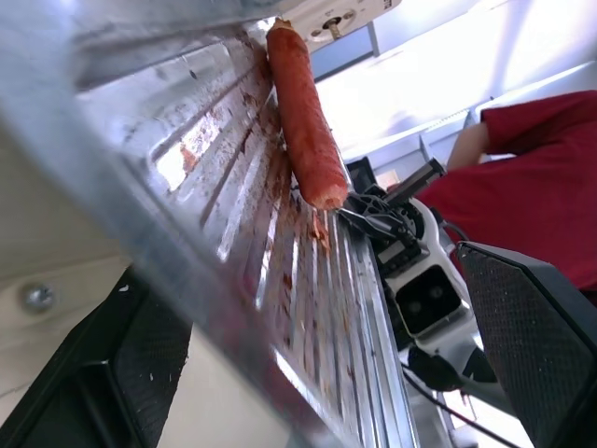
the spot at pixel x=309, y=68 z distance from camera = 18 centimetres.
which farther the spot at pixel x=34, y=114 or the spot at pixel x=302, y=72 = The spot at pixel x=302, y=72.
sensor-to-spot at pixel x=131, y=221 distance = 6 centimetres.
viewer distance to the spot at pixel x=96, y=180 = 6 centimetres.
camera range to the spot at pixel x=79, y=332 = 6 centimetres.
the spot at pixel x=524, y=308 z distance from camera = 7 centimetres.
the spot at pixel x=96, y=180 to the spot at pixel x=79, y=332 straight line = 3 centimetres.
